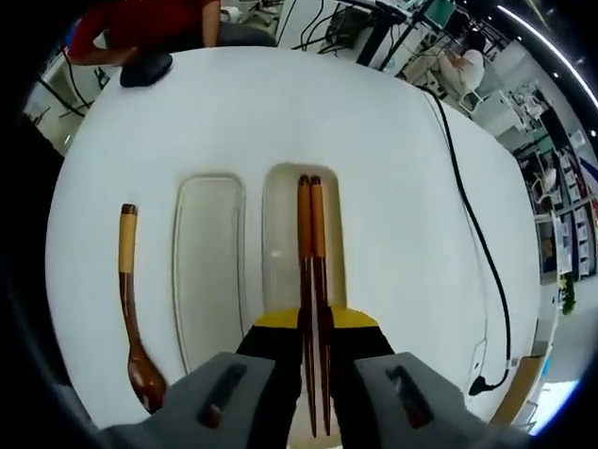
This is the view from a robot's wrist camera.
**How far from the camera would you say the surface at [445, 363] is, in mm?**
Maybe 144 mm.

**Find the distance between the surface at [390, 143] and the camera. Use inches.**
Roughly 8 in from the viewpoint.

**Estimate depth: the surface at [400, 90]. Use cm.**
The depth is 24 cm.

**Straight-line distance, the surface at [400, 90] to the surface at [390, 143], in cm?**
Around 15 cm.

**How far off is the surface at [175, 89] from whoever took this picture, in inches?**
Roughly 6 in from the viewpoint.

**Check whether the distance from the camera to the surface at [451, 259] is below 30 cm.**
Yes

